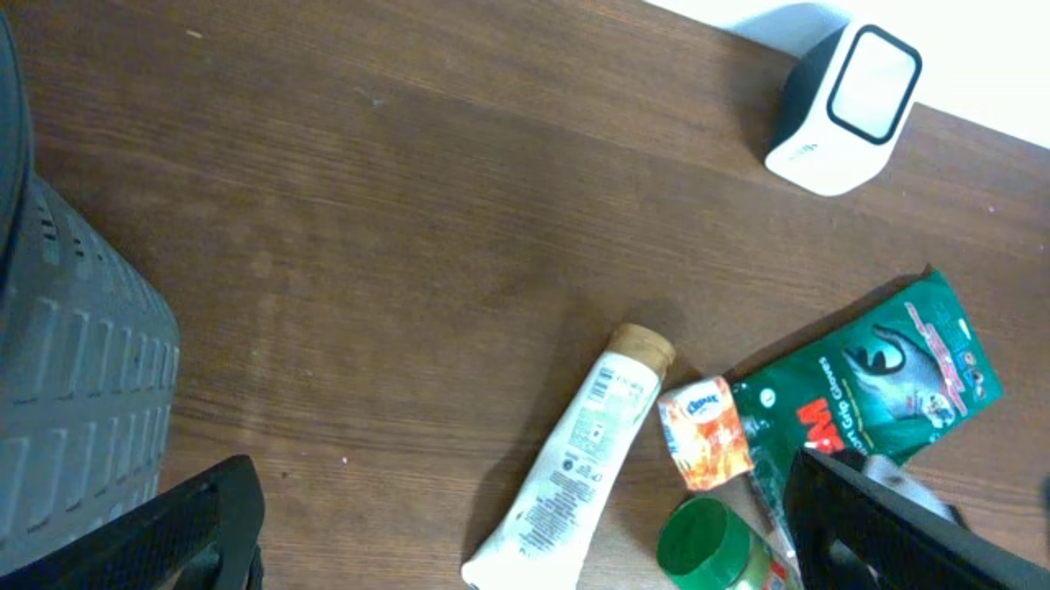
Operator: Which is horizontally closer to the image's right edge, the white barcode scanner or the tan cap @ 635,341?
Robot: The white barcode scanner.
Operator: If you cut the picture in two and binned the half without the part of the grey perforated basket @ 89,330, which half, left or right, did you bin?
Robot: Right.
Operator: With x set to the white barcode scanner's center column, would img[:, x:] contain the tan cap @ 635,341's center?
Robot: No.
Operator: If the robot turns its camera a little to the left, does the orange packet @ 706,436 move toward the middle of the view?
Robot: No.
Operator: Moving your eyes upward from the bottom of the picture, which do you hit first: the tan cap @ 635,341 or the orange packet @ 706,436?
Robot: The orange packet.
